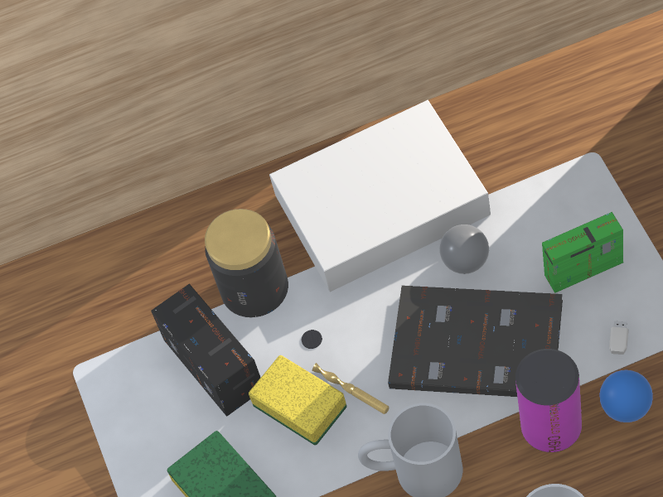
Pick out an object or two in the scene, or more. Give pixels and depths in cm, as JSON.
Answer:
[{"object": "ball", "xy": [626, 396], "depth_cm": 200.7}, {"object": "box", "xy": [379, 195], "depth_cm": 219.0}]

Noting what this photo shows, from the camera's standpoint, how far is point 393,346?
212.1 cm

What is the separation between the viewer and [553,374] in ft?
6.41

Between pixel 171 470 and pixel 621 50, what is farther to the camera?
pixel 621 50

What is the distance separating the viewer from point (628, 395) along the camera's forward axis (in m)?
2.01

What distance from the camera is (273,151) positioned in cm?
254.3

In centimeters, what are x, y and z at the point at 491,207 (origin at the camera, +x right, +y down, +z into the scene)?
(18.9, -4.8, 221.7)

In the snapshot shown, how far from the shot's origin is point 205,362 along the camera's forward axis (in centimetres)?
207.7

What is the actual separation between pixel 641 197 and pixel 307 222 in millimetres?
390

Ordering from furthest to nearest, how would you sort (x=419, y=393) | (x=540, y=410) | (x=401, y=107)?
1. (x=401, y=107)
2. (x=419, y=393)
3. (x=540, y=410)

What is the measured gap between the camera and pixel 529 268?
2.17 meters

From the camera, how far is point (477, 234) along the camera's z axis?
214.0 cm

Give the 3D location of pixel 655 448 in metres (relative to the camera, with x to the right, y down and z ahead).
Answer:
(0.348, 0.215, 2.029)

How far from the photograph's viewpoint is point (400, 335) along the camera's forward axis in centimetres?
212.7

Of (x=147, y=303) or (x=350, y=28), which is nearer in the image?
(x=147, y=303)

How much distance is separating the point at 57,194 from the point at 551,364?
787mm

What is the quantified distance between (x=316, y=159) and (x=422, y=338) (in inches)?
10.29

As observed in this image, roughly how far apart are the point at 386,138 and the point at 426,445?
1.265 feet
